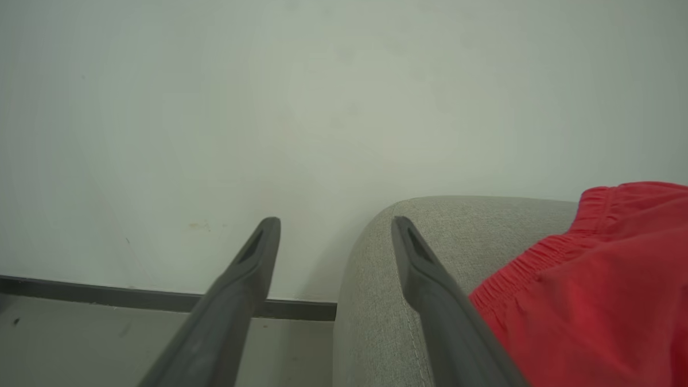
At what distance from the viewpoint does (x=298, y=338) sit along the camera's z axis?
1.724 feet

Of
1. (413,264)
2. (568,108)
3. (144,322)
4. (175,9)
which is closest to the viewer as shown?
(413,264)

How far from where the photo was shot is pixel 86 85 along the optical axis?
36.0 centimetres

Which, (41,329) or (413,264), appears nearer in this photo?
(413,264)

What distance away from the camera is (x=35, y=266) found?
1.666 feet

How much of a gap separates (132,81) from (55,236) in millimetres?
340

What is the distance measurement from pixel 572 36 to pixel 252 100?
15.61 inches

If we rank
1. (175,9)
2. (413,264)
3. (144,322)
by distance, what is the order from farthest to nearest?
(144,322), (175,9), (413,264)

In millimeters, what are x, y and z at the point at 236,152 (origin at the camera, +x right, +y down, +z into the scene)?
(-153, -58, 408)

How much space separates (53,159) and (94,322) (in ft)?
1.042

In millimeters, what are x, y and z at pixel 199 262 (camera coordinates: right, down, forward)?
(-264, 126, 508)

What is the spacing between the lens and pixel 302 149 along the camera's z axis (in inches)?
16.00

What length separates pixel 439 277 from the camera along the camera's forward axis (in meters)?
0.078

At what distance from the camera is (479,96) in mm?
372

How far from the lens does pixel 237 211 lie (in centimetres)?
45.6

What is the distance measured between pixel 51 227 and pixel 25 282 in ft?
0.615

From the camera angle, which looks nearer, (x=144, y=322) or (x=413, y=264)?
(x=413, y=264)

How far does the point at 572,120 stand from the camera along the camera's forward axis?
0.386m

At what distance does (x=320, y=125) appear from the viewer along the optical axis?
39.0 centimetres

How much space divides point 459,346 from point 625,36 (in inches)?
18.53

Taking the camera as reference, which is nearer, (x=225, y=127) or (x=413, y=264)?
(x=413, y=264)

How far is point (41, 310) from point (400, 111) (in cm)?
75.7

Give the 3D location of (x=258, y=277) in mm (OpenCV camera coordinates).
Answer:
(-27, 26, 87)
